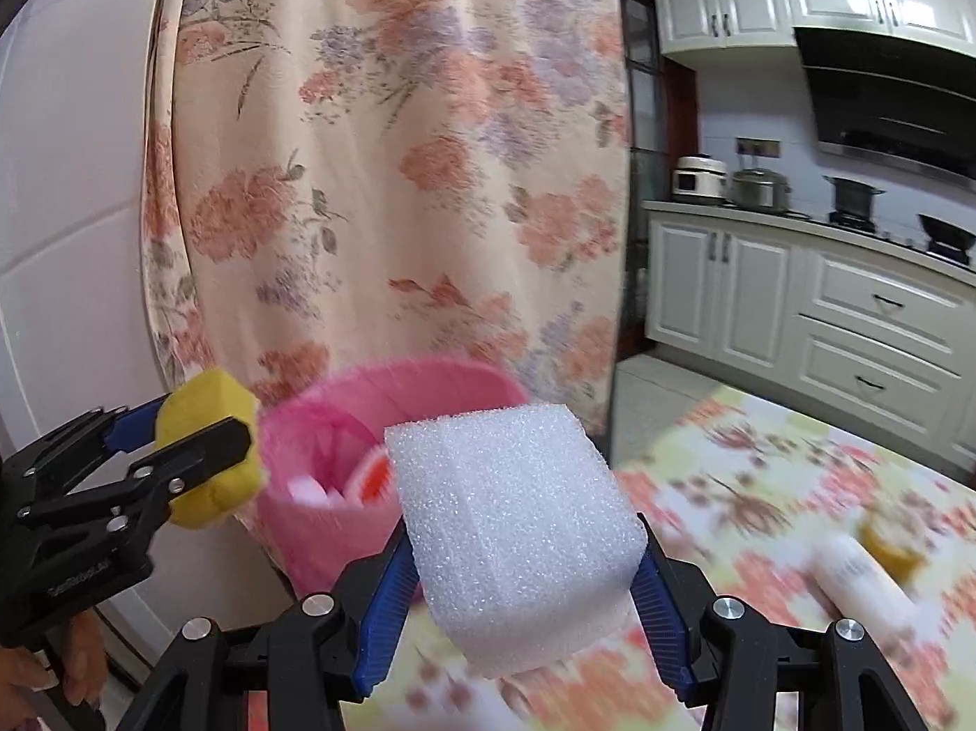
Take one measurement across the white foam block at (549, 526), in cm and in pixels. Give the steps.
Physical size ≈ 5.1 cm
Opposite edges: (415, 560), (629, 506)
Apparent size = sqrt((629 - 415)^2 + (560 - 506)^2) = 221 px
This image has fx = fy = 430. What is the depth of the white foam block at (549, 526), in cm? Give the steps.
Depth = focal length * physical size / apparent size = 430 * 5.1 / 221 = 9.9 cm
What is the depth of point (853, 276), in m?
1.148
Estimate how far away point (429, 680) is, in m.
0.213
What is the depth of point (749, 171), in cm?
152.8
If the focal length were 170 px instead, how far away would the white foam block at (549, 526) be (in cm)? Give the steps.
Depth = focal length * physical size / apparent size = 170 * 5.1 / 221 = 3.9 cm
